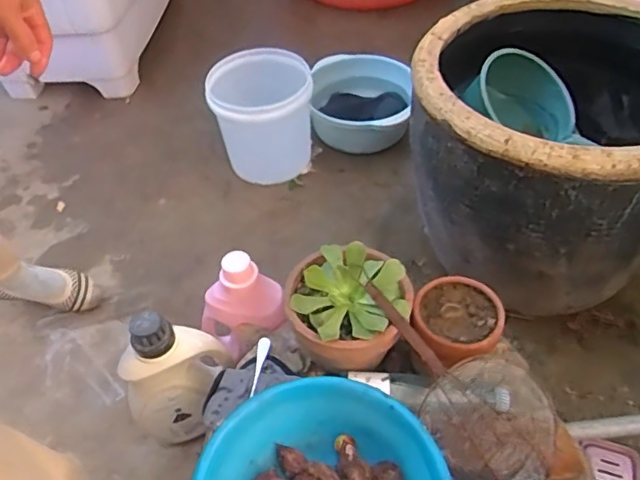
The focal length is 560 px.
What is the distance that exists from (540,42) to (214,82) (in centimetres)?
73.0

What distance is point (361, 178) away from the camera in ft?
4.847

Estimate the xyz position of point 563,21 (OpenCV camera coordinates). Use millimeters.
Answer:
(476, -428, 1106)

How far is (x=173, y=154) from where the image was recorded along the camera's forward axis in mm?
1568

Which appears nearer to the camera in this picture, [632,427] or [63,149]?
[632,427]

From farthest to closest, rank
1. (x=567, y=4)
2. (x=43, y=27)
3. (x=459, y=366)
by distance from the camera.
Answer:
(x=567, y=4) > (x=459, y=366) > (x=43, y=27)

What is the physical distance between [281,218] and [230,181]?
190 mm

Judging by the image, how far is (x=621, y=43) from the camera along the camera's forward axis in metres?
1.064

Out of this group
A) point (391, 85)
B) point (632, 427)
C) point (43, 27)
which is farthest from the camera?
point (391, 85)

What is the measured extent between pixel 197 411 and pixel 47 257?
685 mm

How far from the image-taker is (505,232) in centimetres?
90.3

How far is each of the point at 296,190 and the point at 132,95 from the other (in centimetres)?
67.6

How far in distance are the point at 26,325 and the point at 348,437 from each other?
2.701 feet

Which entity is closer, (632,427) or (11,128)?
(632,427)

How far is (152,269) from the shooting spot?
1282 mm

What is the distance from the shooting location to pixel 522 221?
867mm

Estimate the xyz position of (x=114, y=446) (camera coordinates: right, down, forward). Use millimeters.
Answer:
(-371, 372, 1017)

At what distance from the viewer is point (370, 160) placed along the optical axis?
58.93 inches

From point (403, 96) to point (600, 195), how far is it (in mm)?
893

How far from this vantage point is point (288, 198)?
145.9 centimetres

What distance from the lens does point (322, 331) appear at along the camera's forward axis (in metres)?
0.766

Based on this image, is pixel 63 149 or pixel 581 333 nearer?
pixel 581 333

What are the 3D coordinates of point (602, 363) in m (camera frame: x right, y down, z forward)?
(0.538, 0.236, 1.075)
